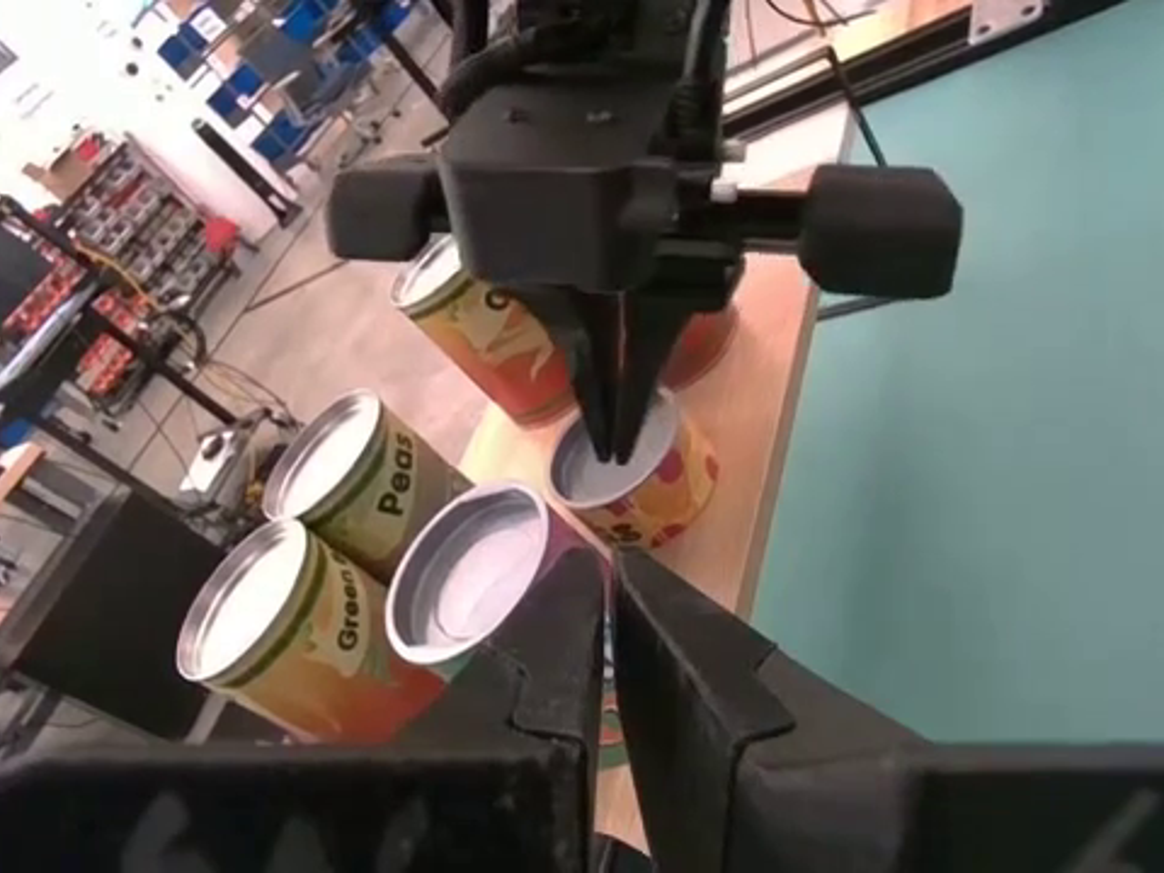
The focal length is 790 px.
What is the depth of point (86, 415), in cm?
406.2
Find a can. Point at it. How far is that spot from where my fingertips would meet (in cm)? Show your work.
Where the fingertips would meet: at (606, 581), depth ≈ 11.0 cm
Can: at (280, 643), depth ≈ 26.6 cm
Ahead = object depth - fingertip depth = 26.6 - 11.0 = 15.6 cm
Right of the fingertips ≈ -9.6 cm
Down from the fingertips ≈ 4.9 cm
Straight-line distance = √(ahead² + right² + down²) = √(15.6² + (-9.6)² + 4.9²) = 19.0 cm
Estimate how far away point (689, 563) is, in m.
0.297
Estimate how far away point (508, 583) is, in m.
0.231
